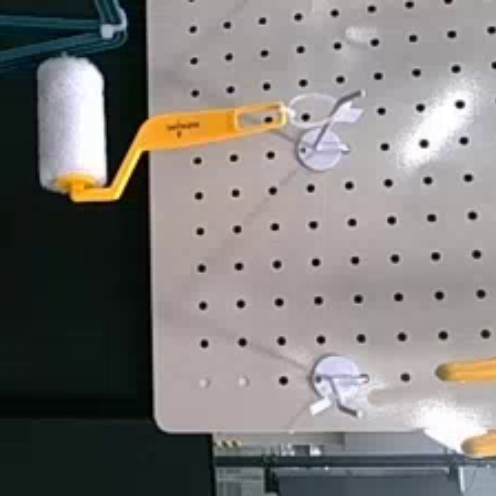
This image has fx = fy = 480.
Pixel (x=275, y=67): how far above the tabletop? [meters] 0.019 meters
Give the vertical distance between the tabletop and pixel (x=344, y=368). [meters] 0.022 meters
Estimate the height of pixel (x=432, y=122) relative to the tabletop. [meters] 0.020 meters
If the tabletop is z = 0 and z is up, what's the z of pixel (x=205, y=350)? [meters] 0.019 meters
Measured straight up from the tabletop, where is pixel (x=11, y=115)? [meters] 0.000 meters
